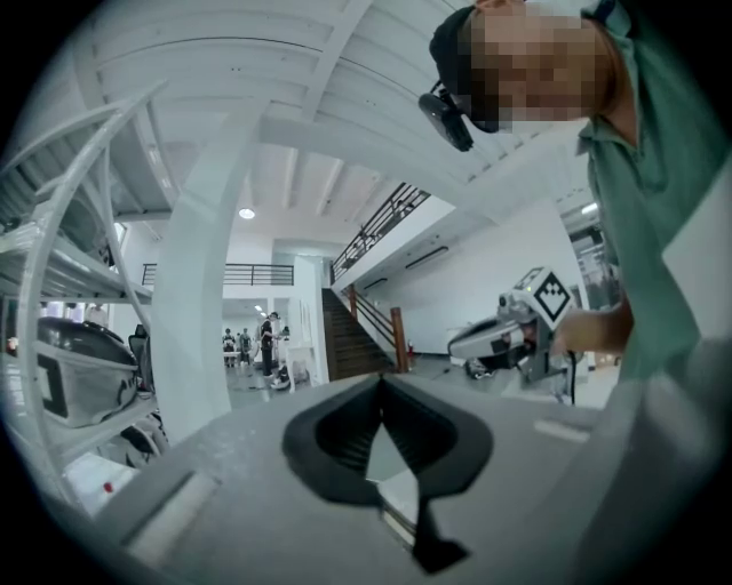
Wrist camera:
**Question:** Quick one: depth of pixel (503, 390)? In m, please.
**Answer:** Estimated at 1.759 m.

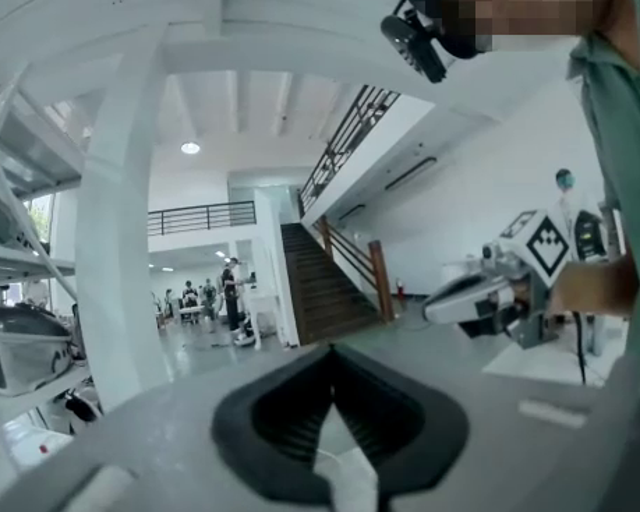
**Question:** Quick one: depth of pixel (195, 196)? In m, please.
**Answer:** Estimated at 5.832 m.

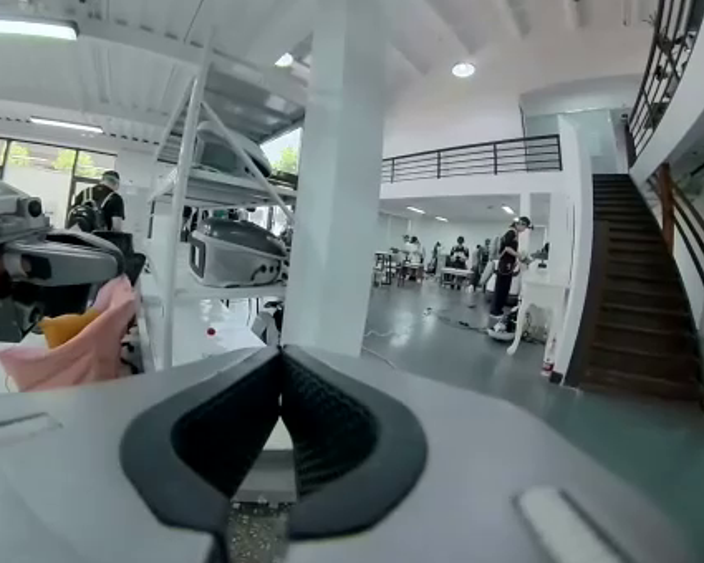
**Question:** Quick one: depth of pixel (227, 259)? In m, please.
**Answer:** Estimated at 0.884 m.

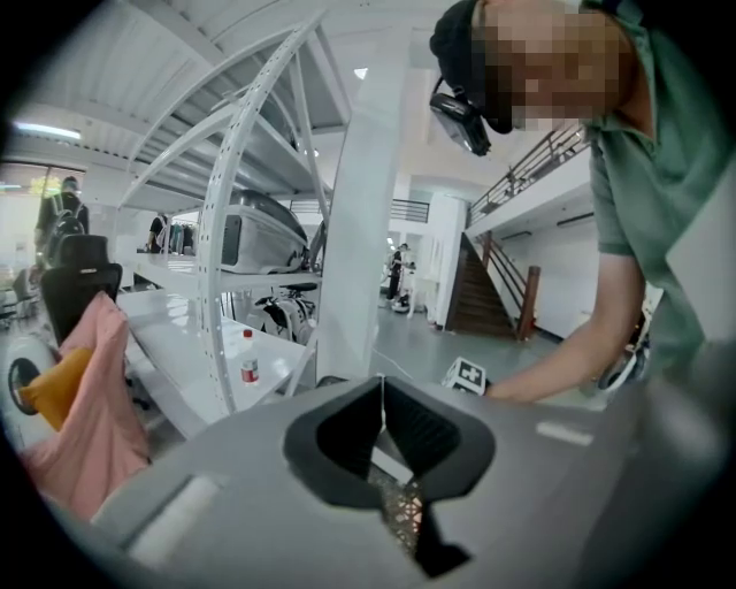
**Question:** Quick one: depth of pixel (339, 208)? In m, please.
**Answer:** Estimated at 0.605 m.

